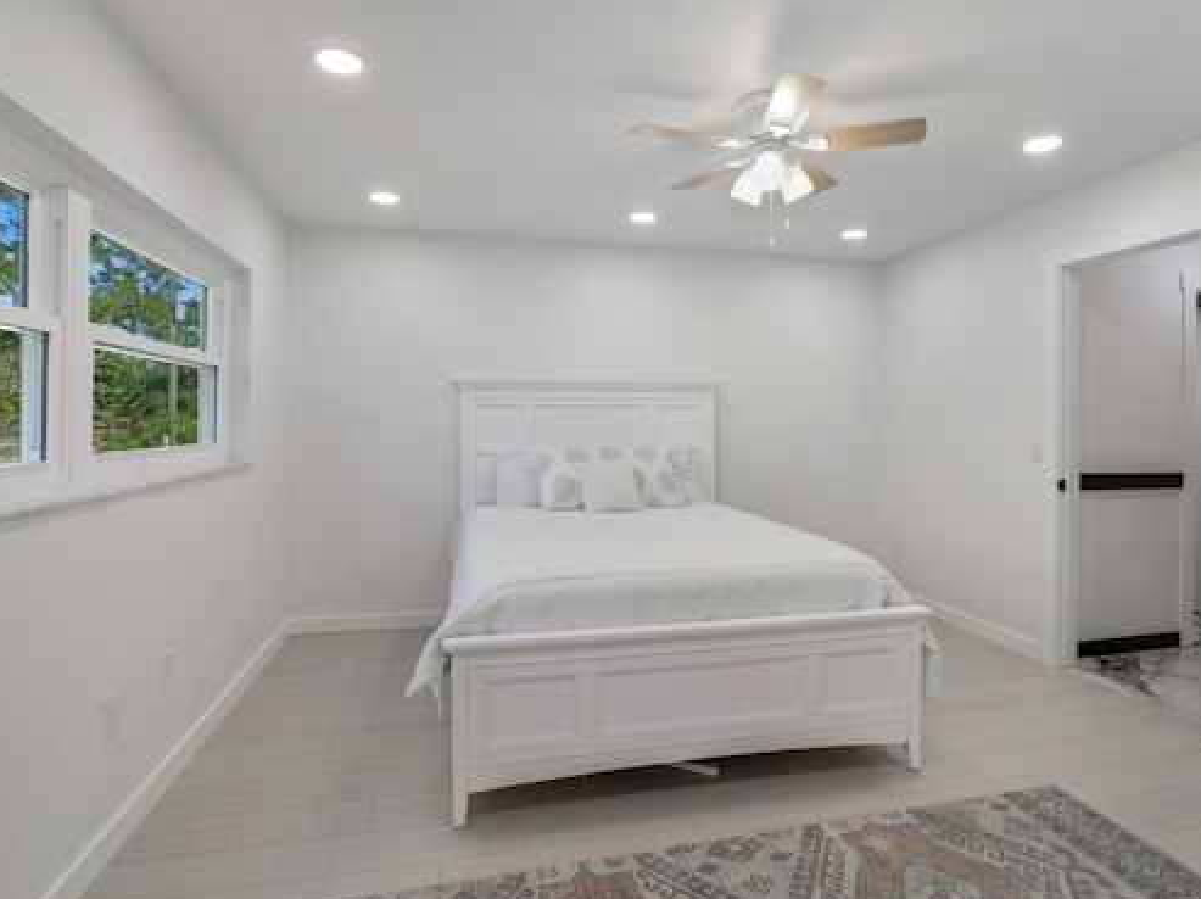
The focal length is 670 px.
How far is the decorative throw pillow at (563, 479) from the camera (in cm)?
383.6
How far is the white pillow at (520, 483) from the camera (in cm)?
392.2
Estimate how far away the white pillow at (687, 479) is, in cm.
418.4
